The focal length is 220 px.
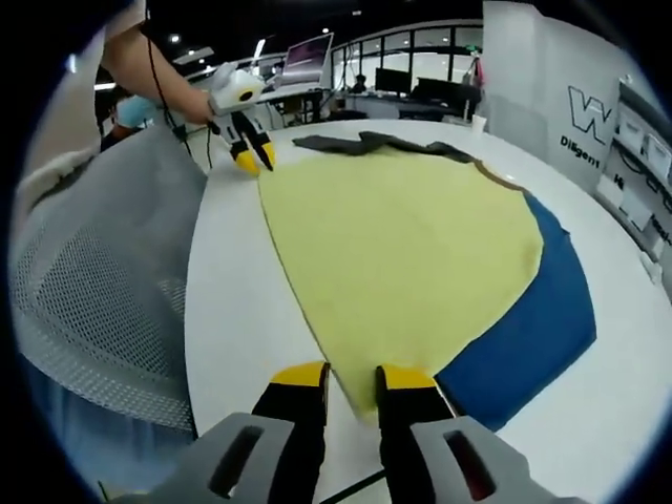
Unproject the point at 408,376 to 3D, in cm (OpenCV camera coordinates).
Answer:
(2.7, 5.0, 8.8)

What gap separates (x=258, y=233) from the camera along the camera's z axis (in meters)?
0.211

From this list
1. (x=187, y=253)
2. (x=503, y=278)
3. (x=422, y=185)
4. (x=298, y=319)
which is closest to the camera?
(x=298, y=319)

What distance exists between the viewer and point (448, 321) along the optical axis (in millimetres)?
140

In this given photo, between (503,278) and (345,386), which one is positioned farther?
(503,278)

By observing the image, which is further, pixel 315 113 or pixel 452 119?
pixel 452 119

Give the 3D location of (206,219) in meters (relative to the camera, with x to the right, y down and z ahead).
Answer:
(-0.180, -0.055, 0.237)

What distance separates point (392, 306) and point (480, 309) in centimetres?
7.0

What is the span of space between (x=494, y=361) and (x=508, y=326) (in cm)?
3.5

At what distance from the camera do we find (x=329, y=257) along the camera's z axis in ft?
0.603

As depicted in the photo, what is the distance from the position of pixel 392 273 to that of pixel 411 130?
59.1cm

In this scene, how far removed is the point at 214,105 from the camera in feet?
0.750

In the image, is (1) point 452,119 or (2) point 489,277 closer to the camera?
(2) point 489,277

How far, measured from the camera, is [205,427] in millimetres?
85

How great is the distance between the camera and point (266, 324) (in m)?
0.140

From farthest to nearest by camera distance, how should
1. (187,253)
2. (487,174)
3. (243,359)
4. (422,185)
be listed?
1. (487,174)
2. (422,185)
3. (187,253)
4. (243,359)

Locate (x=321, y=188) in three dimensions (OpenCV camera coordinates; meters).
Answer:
(-0.034, -0.096, 0.272)

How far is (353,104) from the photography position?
2.332 meters

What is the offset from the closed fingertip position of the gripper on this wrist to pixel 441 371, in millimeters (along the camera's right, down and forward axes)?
(45, 10, -12)

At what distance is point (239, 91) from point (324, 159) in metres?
0.190

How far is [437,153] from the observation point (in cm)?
39.0

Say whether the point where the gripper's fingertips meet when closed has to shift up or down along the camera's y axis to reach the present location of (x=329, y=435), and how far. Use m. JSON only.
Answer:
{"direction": "down", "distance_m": 0.036}

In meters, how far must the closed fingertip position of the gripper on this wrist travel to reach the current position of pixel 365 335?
0.012

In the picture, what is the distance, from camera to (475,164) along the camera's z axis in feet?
1.183

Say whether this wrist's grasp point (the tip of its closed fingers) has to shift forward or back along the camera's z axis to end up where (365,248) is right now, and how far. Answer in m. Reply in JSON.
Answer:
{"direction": "forward", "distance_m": 0.064}

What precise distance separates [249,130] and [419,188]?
282 mm

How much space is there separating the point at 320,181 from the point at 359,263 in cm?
16.3
